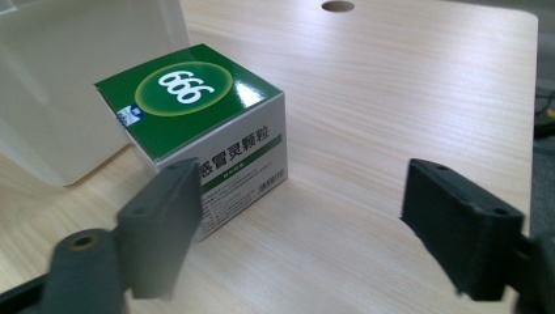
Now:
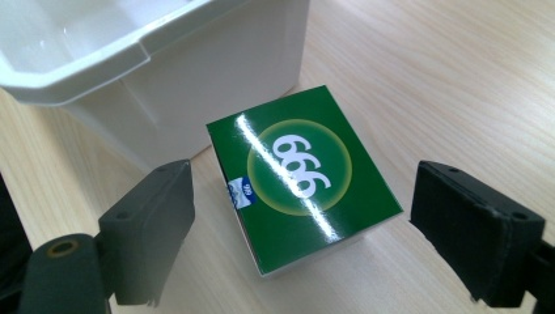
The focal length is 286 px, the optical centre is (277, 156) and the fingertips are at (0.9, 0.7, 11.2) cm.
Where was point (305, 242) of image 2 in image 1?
[195, 129]
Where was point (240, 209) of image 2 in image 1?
[129, 126]
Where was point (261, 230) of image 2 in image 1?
[151, 133]
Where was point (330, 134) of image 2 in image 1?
[211, 65]
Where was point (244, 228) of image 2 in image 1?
[135, 139]
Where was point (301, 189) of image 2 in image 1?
[186, 98]
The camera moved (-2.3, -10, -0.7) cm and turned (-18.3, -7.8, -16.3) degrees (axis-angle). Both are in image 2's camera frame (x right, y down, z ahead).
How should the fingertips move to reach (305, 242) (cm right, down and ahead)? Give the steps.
Match in image 1: (195, 129)
Lens distortion: small
Without the rotation = (195, 129) rotated by (18.3, 7.8, 16.3) degrees = (255, 15)
Disparity in y = 15 - 242 = -227 px
Pixels from centre = 15 - 156 = -141 px
Depth = (focal length * move down - pixels from centre * move ahead) / disparity = (286 * (-10) - (-141) * (-0.7)) / (-227) = (-2860 - 98.7) / (-227) = -2958.7 / (-227) = 13.0 cm
Right of the camera = (x - centre x) * depth / focal length = (305 - 277) * 13.0 / 286 = 1.3 cm
Down from the camera = (y - centre y) * depth / focal length = (242 - 156) * 13.0 / 286 = 3.9 cm
From the fingertips = (right, down, depth) - fingertips = (1.3, 3.9, 13.0) - (0.9, 0.7, 11.2) = (0.4, 3.2, 1.8) cm
Would the fingertips close on that exact spot? no
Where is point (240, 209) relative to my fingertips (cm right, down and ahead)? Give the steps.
Match in image 1: (129, 126)
Lens distortion: small
Without the rotation = (129, 126) rotated by (18.3, 7.8, 16.3) degrees = (190, -6)
Disparity in y = -6 - 209 = -215 px
Pixels from centre = -6 - 156 = -162 px
Depth = (focal length * move down - pixels from centre * move ahead) / disparity = (286 * (-10) - (-162) * (-0.7)) / (-215) = (-2860 - 113.4) / (-215) = -2973.4 / (-215) = 13.8 cm
Right of the camera = (x - centre x) * depth / focal length = (240 - 277) * 13.8 / 286 = -1.8 cm
Down from the camera = (y - centre y) * depth / focal length = (209 - 156) * 13.8 / 286 = 2.6 cm
From the fingertips = (right, down, depth) - fingertips = (-1.8, 2.6, 13.8) - (0.9, 0.7, 11.2) = (-2.7, 1.9, 2.6) cm
Would the fingertips close on that exact spot? no
